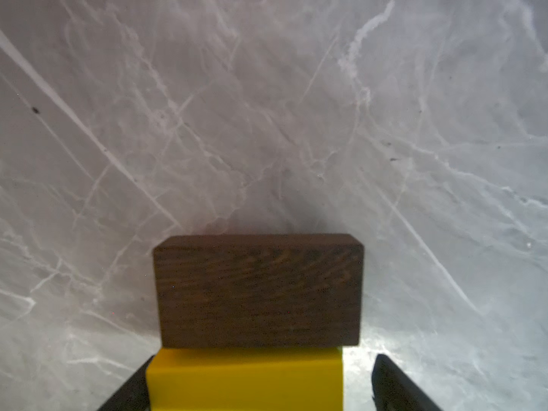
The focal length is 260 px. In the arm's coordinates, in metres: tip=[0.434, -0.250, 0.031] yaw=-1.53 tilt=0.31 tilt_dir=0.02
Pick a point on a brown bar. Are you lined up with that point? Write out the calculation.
Brown bar: pixel (265, 290)
Where the gripper would land: (267, 372)
Offset right in the picture ≈ -0.001 m
Offset up in the picture ≈ 0.036 m
Picture right, in the arm's axes = (cos(yaw), sin(yaw)) = (cos(-1.53), sin(-1.53)) = (0.041, -0.999)
Picture up, in the arm's axes = (-sin(yaw), cos(yaw)) = (0.999, 0.041)
Move = offset right * picture right + offset up * picture up = -0.001 * (0.041, -0.999) + 0.036 * (0.999, 0.041) = (0.036, 0.002) m
New position = tip + move = (0.434, -0.250) + (0.036, 0.002) = (0.470, -0.248) m
Distance to move = sqrt(0.036^2 + 0.002^2) = 0.036 m
Lined up (within 0.02 m)? 0.036 >= 0.02, so no
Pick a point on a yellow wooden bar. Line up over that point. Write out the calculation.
Yellow wooden bar: pixel (232, 400)
Where the gripper would land: (267, 372)
Offset right in the picture ≈ -0.011 m
Offset up in the picture ≈ 0.002 m
Picture right, in the arm's axes = (cos(yaw), sin(yaw)) = (cos(-1.53), sin(-1.53)) = (0.041, -0.999)
Picture up, in the arm's axes = (-sin(yaw), cos(yaw)) = (0.999, 0.041)
Move = offset right * picture right + offset up * picture up = -0.011 * (0.041, -0.999) + 0.002 * (0.999, 0.041) = (0.002, 0.011) m
New position = tip + move = (0.434, -0.250) + (0.002, 0.011) = (0.436, -0.239) m
Distance to move = sqrt(0.002^2 + 0.011^2) = 0.011 m
Lined up before the move (within 0.02 m)? 0.011 < 0.02, so yes
